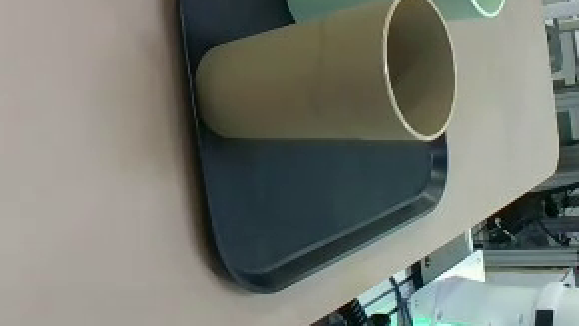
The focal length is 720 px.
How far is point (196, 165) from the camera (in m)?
0.47
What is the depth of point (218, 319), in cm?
47.4
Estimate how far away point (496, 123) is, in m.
0.90
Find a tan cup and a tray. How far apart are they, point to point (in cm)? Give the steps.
Tan cup: at (364, 71), depth ≈ 38.7 cm
Tray: at (288, 205), depth ≈ 54.8 cm
Offset across the image ≈ 11.4 cm
Depth offset = 54.8 − 38.7 = 16.1 cm
Total distance = √(offset across the image² + depth offset²) = √(11.4² + 16.1²) = 19.7 cm
